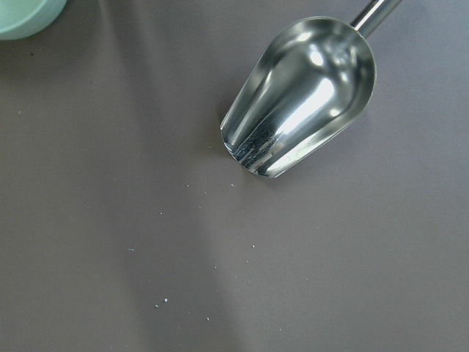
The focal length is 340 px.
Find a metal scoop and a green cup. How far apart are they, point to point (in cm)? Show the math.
Metal scoop: at (308, 87), depth ≈ 29.1 cm
Green cup: at (37, 18), depth ≈ 28.0 cm
Difference across the image ≈ 23.5 cm
Depth difference = 29.1 − 28.0 = 1.1 cm
Distance = √(difference across the image² + depth difference²) = √(23.5² + 1.1²) = 23.5 cm
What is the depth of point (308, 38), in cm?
28.7
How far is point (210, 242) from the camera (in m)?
0.333
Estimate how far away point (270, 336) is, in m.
0.335
